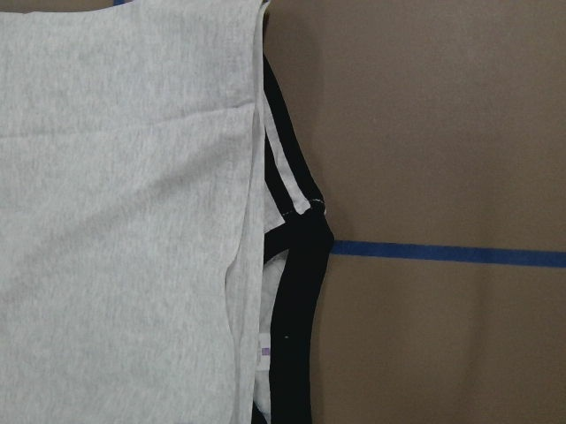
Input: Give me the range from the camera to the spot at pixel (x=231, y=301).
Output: 29.0 centimetres
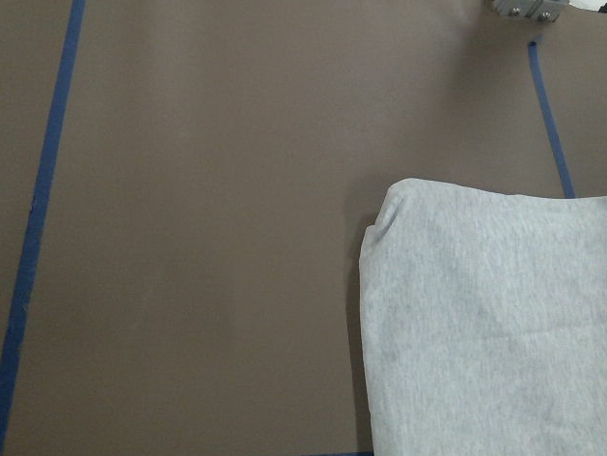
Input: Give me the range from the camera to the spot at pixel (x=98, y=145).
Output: 30.7 centimetres
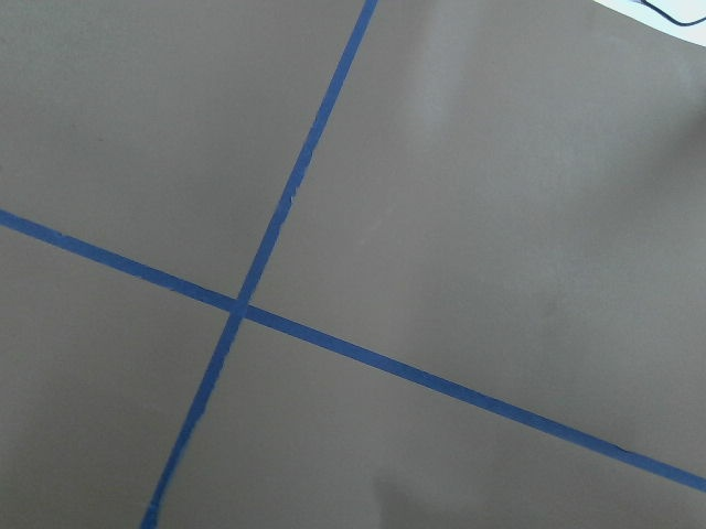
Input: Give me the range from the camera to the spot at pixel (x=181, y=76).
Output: 40.2 centimetres
